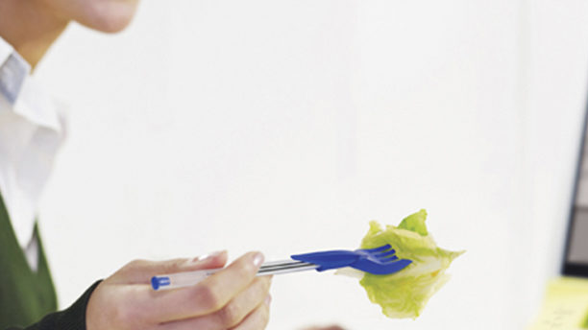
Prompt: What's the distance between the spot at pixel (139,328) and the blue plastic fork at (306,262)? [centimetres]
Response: 10.0 cm or so.

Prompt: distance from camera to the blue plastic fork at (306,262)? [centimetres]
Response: About 74.1 cm.

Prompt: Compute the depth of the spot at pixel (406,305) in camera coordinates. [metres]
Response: Somewhere near 0.810 m.

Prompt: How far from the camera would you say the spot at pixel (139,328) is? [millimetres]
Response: Approximately 769 mm.

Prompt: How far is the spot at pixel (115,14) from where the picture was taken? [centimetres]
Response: Looks like 128.1 cm.

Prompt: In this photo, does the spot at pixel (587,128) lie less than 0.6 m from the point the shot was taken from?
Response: No

